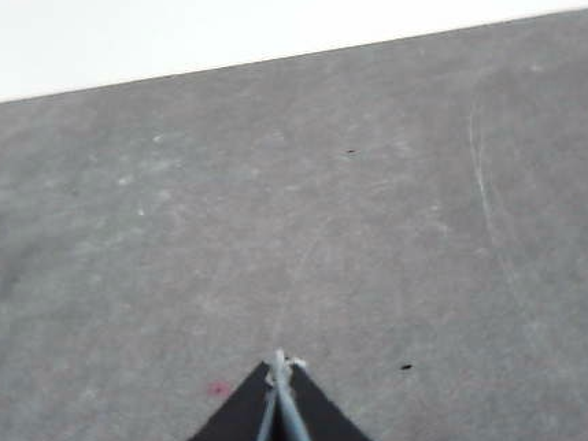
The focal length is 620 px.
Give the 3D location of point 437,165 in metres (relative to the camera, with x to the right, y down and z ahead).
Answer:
(0.106, -0.041, 0.460)

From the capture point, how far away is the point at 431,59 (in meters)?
0.668

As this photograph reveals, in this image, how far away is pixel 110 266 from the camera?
1.324 feet

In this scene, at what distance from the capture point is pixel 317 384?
0.289 metres

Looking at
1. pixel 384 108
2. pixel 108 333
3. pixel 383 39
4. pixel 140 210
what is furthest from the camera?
pixel 383 39

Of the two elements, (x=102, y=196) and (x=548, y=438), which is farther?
(x=102, y=196)

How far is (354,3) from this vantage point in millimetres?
708

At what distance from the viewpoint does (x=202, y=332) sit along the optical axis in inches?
13.10

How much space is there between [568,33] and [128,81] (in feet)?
1.623

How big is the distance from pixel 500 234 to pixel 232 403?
0.301 metres

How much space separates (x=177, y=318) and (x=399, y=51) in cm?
47.2

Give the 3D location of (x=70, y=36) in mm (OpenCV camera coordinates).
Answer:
(-253, -208, 712)

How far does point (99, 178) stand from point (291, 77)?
25.8 cm

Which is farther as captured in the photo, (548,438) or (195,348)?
(195,348)

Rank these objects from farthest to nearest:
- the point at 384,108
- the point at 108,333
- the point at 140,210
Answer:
the point at 384,108 → the point at 140,210 → the point at 108,333

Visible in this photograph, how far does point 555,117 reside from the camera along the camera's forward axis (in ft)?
1.646

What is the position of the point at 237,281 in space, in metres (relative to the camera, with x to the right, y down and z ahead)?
(-0.034, 0.037, 0.369)

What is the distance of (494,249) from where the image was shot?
0.361 m

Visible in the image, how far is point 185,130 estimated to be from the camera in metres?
0.593

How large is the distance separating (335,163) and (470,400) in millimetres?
254

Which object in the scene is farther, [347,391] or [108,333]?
[108,333]

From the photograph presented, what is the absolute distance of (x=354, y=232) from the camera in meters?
0.398

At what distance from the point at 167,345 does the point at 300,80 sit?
412mm
